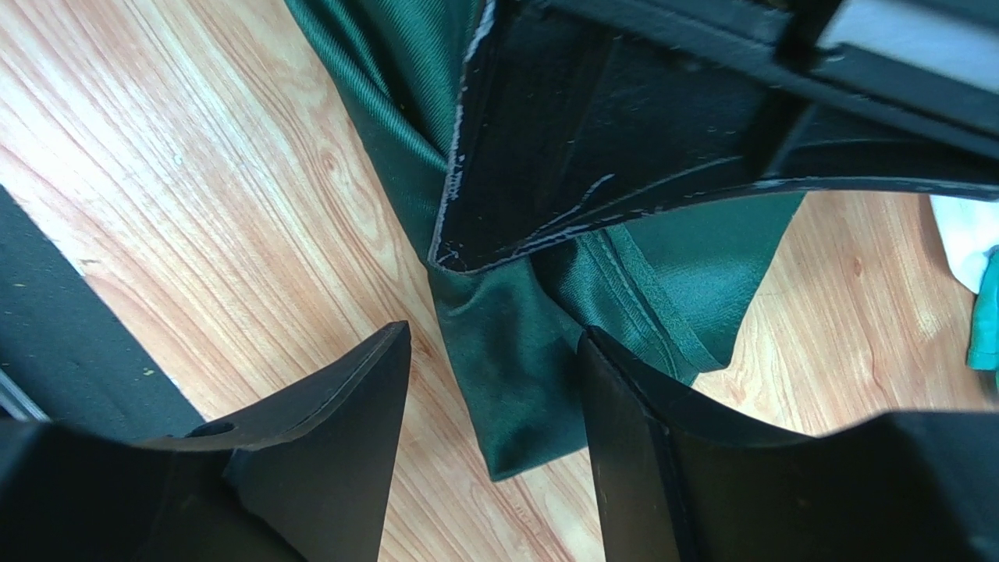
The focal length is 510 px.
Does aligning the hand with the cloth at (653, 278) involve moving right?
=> Yes
